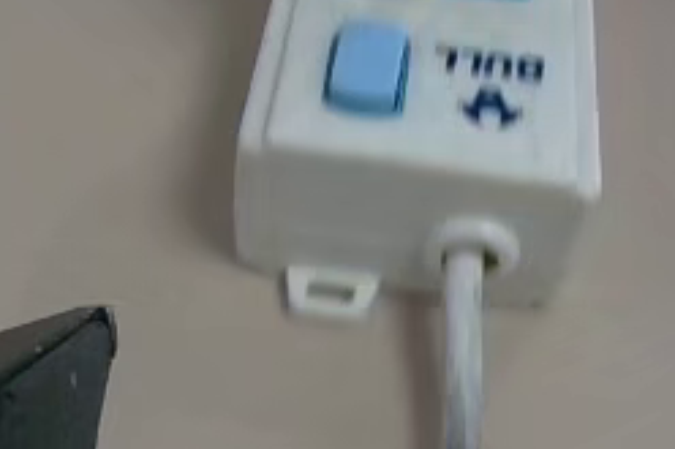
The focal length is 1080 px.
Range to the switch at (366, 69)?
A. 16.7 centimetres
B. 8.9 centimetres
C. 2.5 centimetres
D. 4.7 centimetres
A

